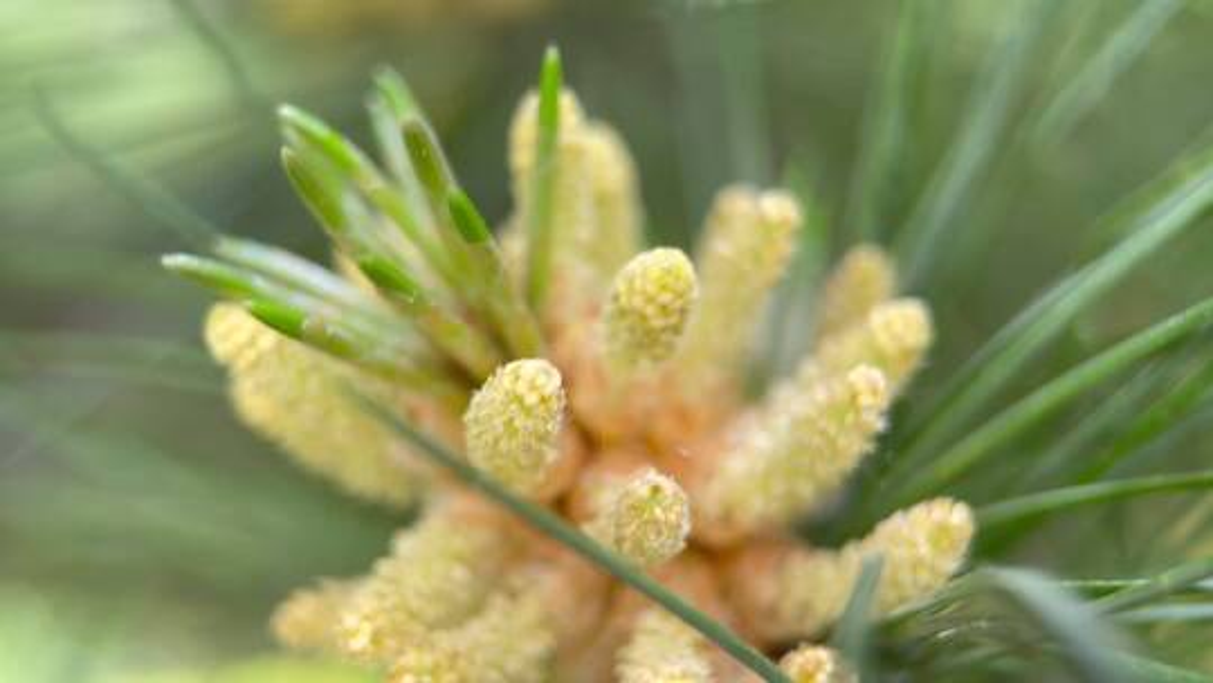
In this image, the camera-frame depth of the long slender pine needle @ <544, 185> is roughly 16.4 cm.
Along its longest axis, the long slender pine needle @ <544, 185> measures 1.8 cm.
